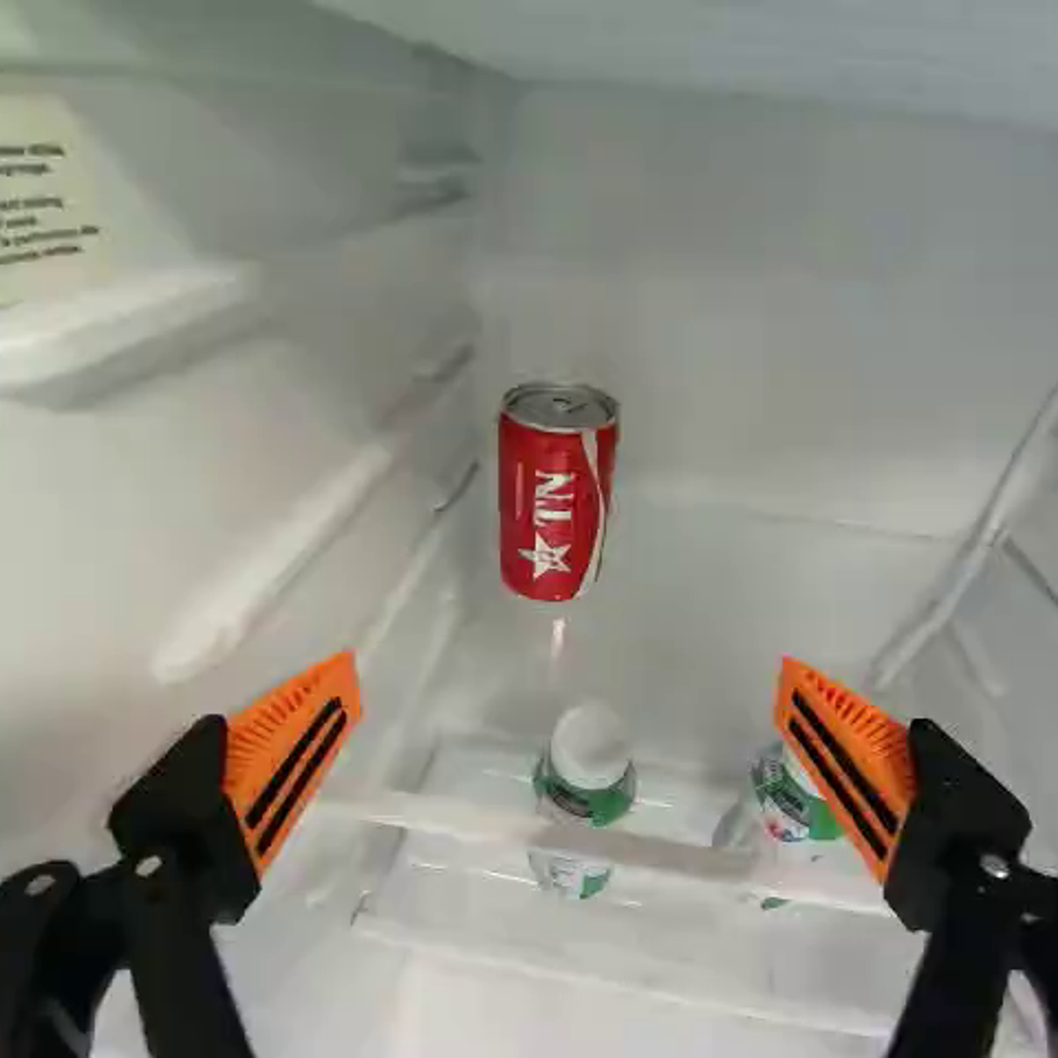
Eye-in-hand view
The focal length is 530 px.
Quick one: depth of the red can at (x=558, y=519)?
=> It's 249 millimeters away.
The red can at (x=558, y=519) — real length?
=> Probably 110 millimeters.
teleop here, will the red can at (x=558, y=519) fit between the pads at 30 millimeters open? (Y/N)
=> N
